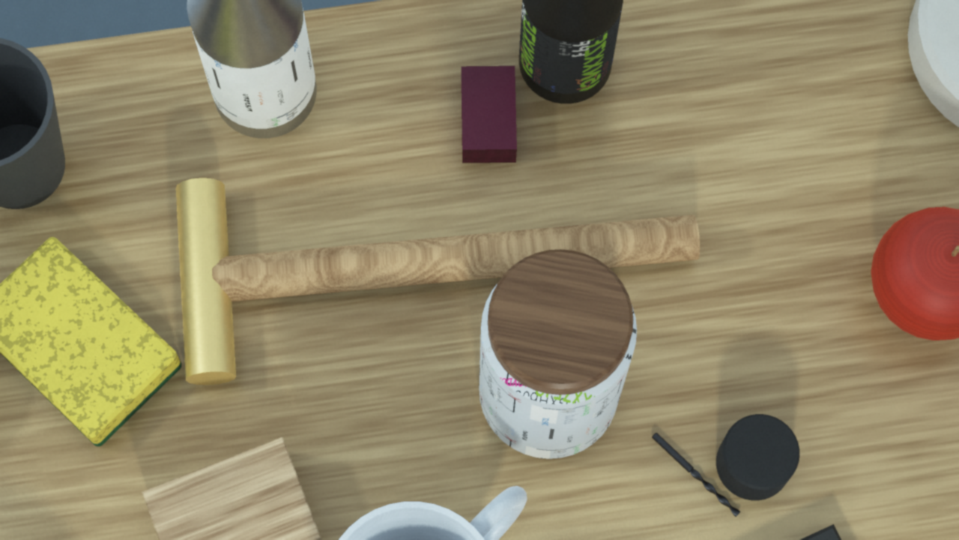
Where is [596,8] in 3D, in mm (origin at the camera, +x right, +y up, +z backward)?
(61, 136, -1022)

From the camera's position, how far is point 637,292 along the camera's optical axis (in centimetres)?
108.8

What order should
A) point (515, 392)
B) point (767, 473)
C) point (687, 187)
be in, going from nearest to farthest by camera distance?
point (515, 392) < point (767, 473) < point (687, 187)

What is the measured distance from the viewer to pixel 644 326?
1082 mm

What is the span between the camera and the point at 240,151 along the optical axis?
1.111 m

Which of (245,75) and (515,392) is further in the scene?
(245,75)

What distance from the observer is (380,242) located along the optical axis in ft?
3.529

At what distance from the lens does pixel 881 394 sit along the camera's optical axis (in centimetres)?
107.1

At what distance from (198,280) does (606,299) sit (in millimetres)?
246

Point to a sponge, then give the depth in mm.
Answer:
[80,342], 1051 mm

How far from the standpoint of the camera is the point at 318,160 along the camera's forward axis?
3.643 feet

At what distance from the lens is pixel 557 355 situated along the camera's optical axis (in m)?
0.927

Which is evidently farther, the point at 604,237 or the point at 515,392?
the point at 604,237

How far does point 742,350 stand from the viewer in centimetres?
107.8

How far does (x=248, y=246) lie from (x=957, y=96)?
0.402 metres

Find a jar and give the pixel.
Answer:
(555, 352)

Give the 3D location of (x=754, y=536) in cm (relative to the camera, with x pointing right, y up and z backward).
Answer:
(14.6, -14.2, -104.6)

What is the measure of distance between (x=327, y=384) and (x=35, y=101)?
8.78 inches

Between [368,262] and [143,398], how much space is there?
141 mm
